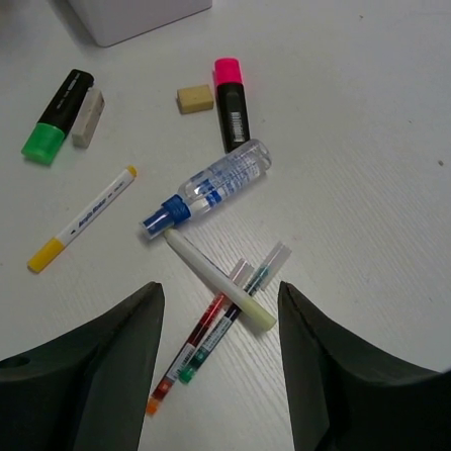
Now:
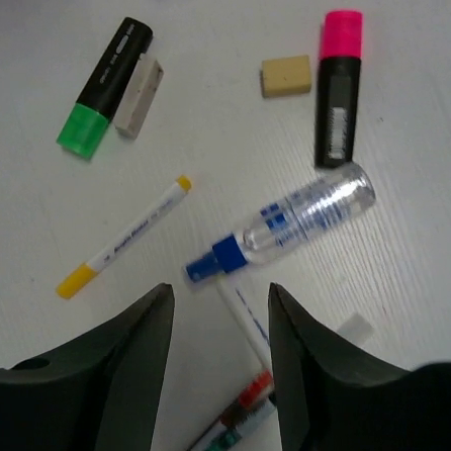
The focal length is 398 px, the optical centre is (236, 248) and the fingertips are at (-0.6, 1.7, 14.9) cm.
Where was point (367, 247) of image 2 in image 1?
[272, 199]
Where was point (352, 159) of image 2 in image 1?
[251, 139]
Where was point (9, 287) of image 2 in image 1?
out of view
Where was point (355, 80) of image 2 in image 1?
[242, 96]
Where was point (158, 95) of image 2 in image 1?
[102, 118]
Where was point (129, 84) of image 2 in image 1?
[82, 106]
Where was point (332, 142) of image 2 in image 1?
[234, 132]
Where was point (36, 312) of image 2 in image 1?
[7, 290]
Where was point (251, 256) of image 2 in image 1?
[193, 209]
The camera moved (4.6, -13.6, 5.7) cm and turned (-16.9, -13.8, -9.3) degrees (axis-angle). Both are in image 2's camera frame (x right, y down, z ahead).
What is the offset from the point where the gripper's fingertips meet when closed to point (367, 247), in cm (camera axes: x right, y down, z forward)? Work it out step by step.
Match in image 1: (272, 199)
Lens distortion: small
Without the rotation = (272, 199) rotated by (16.9, 13.8, 9.3) degrees = (400, 81)
Shift in y = 81 - 247 = -166 px
Pixels from centre = 81 - 248 = -167 px
Depth = (focal length * move down - pixels from centre * move ahead) / shift = (398 * (-13.6) - (-167) * 5.7) / (-166) = (-5412.8 - (-951.9)) / (-166) = -4460.9 / (-166) = 26.9 cm
Right of the camera = (x - centre x) * depth / focal length = (367 - 236) * 26.9 / 398 = 8.9 cm
Down from the camera = (y - centre y) * depth / focal length = (247 - 248) * 26.9 / 398 = -0.1 cm
Offset = (right, down, depth) - fingertips = (8.9, -0.1, 26.9) - (-0.6, 1.7, 14.9) = (9.5, -1.8, 12.0) cm
Between the fingers? no
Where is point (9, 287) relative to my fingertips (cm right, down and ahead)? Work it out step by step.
Match in image 1: out of view, so can't triangulate
Depth ~ 29.2 cm
Right of the camera ~ -16.9 cm
Down from the camera ~ 2.9 cm
Offset = (right, down, depth) - fingertips = (-16.9, 2.9, 29.2) - (-0.6, 1.7, 14.9) = (-16.3, 1.2, 14.3) cm
Between the fingers? no
